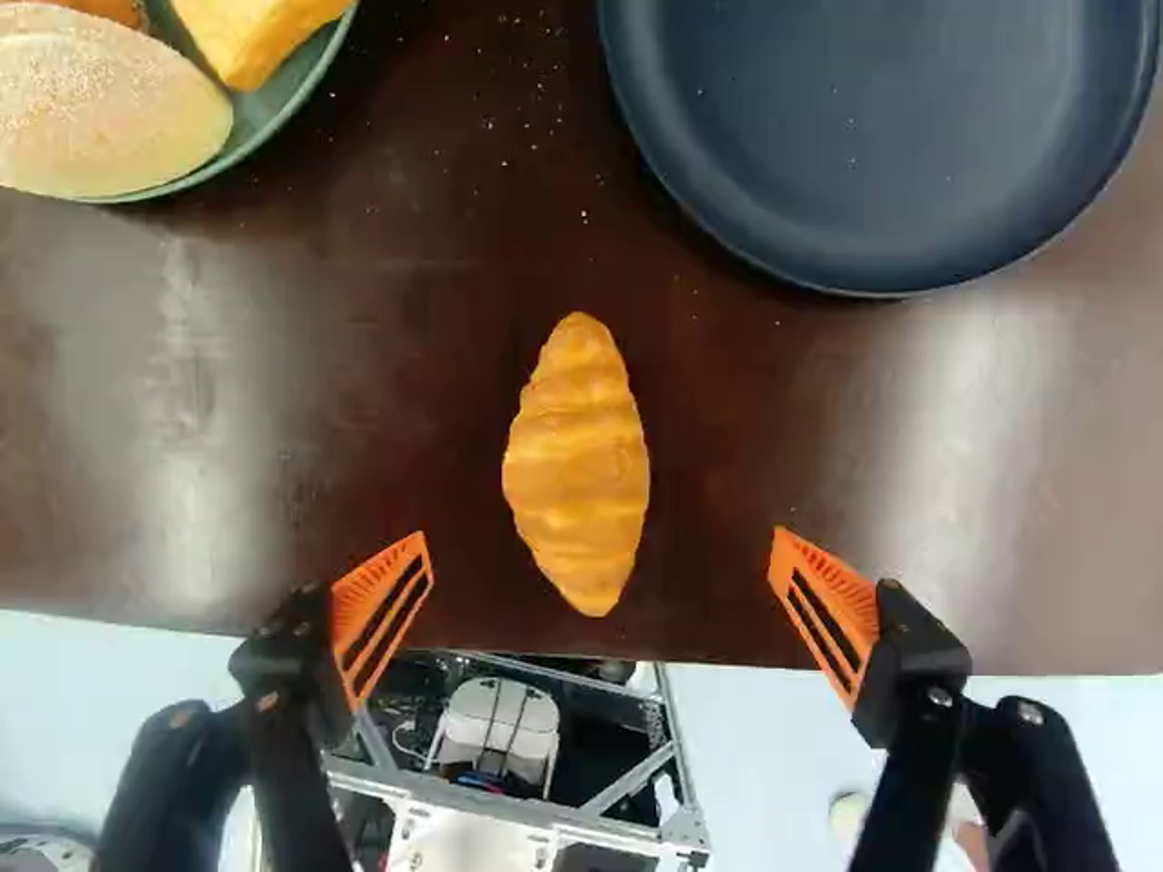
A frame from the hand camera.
Which side of centre would the green plate at 264,109 appear on in a copy of this photo wrongly mirrored left-to-right once, right or left?
Answer: right
Panning which way, right or left, would be sensible if you want the green plate at 264,109 centred in the shot?
Answer: left
After a horizontal flip (left swapped with right), which half of the image would the dark plate at 869,146 be in, left or right?
Answer: left
